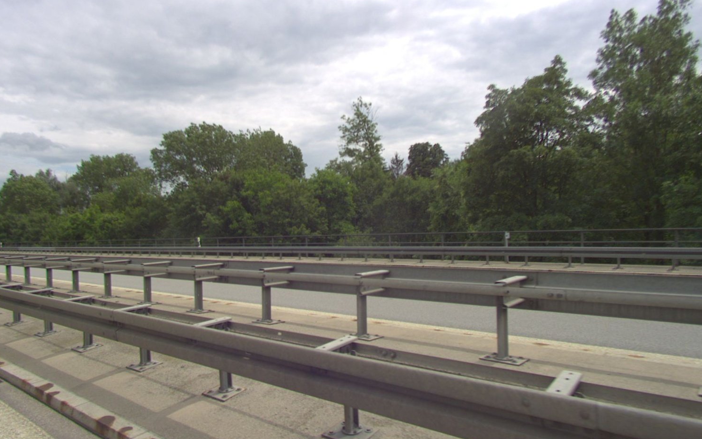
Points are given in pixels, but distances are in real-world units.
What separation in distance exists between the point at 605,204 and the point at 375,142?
1955 inches

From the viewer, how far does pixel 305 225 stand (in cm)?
4241

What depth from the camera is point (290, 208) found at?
44262mm

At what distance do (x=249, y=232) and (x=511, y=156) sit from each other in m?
29.0

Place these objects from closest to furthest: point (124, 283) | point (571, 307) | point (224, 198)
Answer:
point (571, 307) < point (124, 283) < point (224, 198)

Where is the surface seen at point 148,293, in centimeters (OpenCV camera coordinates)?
(-402, 141, 898)

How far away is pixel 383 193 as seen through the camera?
160 ft

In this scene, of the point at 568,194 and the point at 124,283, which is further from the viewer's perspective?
the point at 568,194

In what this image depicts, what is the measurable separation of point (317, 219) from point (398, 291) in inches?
1549

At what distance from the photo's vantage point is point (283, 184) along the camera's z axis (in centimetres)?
4742

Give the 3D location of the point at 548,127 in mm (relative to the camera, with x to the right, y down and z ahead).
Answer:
(10030, -4536, 25376)

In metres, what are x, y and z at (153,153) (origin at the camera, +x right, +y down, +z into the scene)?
(-27.32, -8.85, 63.03)

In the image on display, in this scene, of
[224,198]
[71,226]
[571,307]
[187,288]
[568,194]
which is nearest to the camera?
[571,307]

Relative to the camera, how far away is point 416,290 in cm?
455

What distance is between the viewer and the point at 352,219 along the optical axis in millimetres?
46624

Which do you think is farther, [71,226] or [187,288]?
[71,226]

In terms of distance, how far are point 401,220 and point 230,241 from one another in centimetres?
1697

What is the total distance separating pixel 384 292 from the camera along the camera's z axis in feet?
15.7

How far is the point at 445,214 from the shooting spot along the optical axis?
34893mm

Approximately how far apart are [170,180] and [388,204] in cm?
3150

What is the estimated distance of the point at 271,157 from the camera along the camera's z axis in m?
73.3

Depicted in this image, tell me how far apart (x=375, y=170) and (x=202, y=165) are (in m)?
22.2

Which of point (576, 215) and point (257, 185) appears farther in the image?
point (257, 185)
